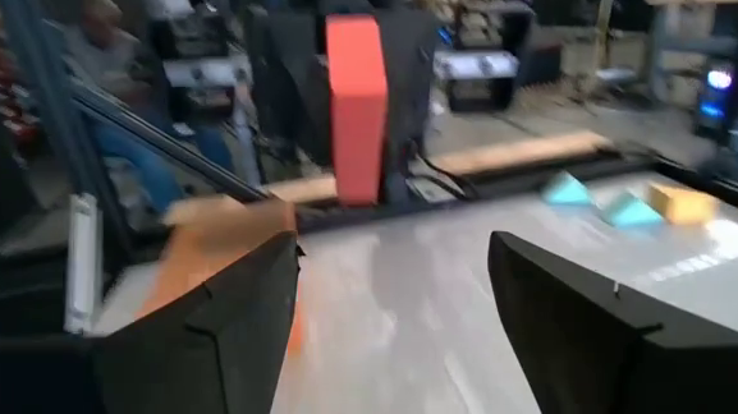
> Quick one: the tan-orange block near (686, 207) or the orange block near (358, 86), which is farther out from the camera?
It's the tan-orange block.
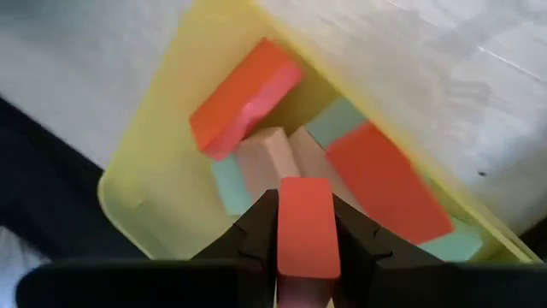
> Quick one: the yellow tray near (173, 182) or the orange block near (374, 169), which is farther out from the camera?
It's the yellow tray.
